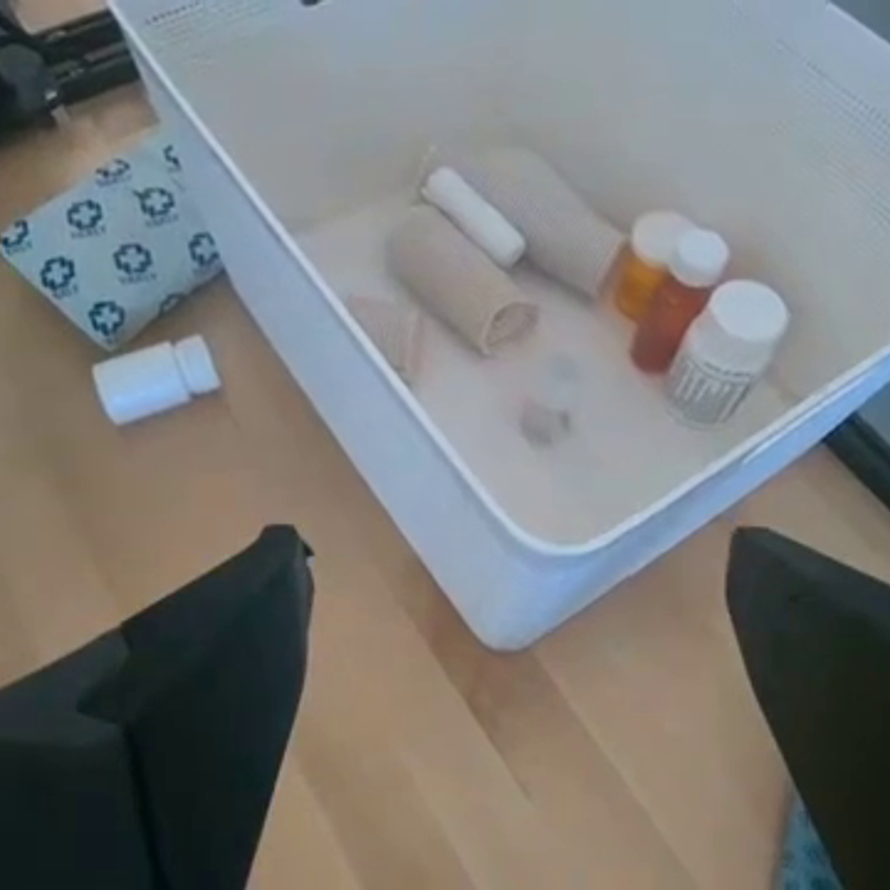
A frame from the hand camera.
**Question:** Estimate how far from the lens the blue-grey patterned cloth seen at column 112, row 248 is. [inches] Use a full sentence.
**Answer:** The blue-grey patterned cloth seen at column 112, row 248 has a depth from the camera of 21.0 in.

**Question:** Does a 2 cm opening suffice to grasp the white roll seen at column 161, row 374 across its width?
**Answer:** No

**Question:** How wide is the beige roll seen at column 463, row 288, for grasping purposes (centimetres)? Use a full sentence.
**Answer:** The beige roll seen at column 463, row 288 is approximately 5.1 cm in width.

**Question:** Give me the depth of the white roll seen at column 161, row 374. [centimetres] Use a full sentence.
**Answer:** The z-distance from the camera to the white roll seen at column 161, row 374 is 49.6 cm.

